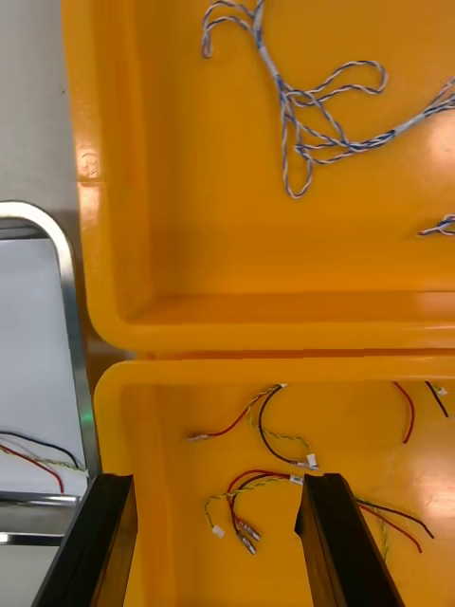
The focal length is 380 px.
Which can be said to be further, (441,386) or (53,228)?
(441,386)

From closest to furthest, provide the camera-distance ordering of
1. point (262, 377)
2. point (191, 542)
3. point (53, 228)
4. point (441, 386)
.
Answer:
point (262, 377), point (53, 228), point (441, 386), point (191, 542)

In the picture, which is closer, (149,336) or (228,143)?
(149,336)

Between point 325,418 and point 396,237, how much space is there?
137mm

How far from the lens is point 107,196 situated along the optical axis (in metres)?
0.195

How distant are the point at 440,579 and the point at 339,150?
1.096ft

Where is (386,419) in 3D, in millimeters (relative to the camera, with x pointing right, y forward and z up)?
(121, 270, -85)

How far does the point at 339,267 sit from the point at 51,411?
24.3 cm

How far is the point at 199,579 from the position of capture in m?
0.314

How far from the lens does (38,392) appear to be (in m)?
0.291

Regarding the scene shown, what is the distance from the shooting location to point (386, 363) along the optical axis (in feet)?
0.651

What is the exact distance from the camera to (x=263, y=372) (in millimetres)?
205

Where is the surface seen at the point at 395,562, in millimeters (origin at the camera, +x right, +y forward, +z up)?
(140, 293, -206)

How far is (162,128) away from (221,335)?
0.473 feet

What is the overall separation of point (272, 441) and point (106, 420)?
12.8 cm

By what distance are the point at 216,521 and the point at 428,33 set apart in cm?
36.7

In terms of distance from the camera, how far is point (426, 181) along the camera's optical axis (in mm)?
236

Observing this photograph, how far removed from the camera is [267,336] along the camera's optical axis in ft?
0.661

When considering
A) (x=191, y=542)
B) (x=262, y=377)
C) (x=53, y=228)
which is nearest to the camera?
(x=262, y=377)

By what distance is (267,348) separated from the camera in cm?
20.2

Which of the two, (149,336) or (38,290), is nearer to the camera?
(149,336)

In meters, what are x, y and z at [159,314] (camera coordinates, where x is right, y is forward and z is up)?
(-0.036, 0.227, -0.007)

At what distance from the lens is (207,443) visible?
0.940 feet
